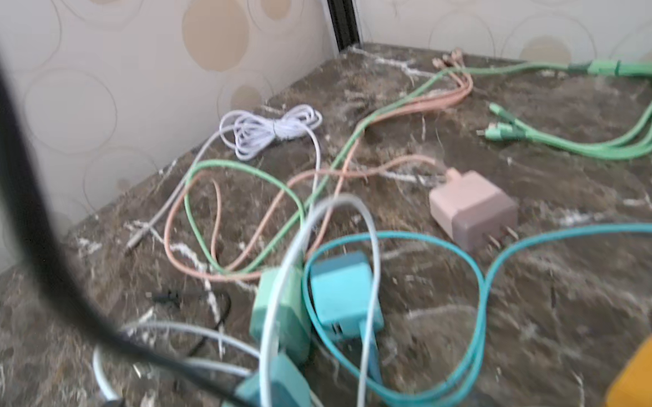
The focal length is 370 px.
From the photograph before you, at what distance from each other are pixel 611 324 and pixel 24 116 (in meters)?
0.587

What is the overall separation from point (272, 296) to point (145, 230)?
9.48 inches

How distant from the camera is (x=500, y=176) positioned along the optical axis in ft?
1.025

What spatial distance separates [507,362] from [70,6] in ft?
1.788

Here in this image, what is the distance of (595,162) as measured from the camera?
297 mm

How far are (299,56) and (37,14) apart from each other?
373mm

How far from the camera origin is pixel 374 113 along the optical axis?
0.419 m

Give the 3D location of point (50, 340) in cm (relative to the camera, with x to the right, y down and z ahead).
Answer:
(-24.5, 11.4, 31.1)

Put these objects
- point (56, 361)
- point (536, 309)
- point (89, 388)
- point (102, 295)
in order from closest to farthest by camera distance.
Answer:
point (536, 309) → point (89, 388) → point (56, 361) → point (102, 295)

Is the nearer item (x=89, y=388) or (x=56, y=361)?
(x=89, y=388)

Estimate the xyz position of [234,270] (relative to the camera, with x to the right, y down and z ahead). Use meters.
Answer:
(-0.079, 0.054, 0.313)

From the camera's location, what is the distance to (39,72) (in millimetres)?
422

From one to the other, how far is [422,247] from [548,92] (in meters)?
0.216

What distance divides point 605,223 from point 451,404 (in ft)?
0.507

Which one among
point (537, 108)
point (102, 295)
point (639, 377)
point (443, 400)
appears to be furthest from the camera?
point (537, 108)

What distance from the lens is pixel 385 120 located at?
1.390 feet

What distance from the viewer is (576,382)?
0.196m

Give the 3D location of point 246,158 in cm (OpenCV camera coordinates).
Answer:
(-9.8, -5.0, 44.1)

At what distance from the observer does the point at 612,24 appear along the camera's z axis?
1.276ft

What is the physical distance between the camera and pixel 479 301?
0.238 meters

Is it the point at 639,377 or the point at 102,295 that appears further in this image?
the point at 102,295

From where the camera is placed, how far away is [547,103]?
0.364m

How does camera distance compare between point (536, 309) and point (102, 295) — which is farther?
point (102, 295)
